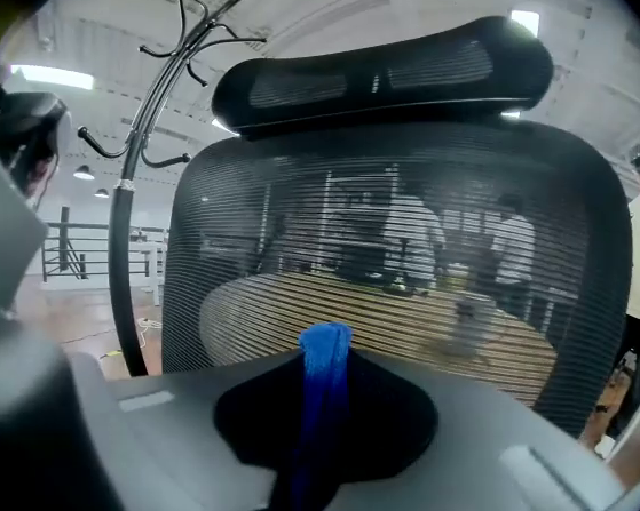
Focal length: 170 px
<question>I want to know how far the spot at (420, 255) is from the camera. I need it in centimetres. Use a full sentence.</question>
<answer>The spot at (420, 255) is at a depth of 11.1 cm.</answer>
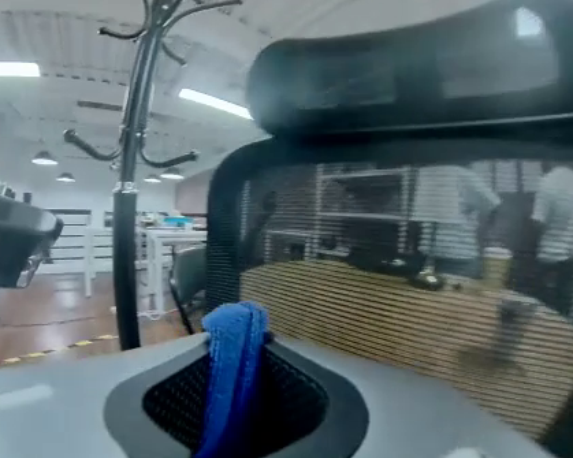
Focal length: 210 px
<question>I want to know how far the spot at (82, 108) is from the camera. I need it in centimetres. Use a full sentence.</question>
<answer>The spot at (82, 108) is at a depth of 214.3 cm.</answer>
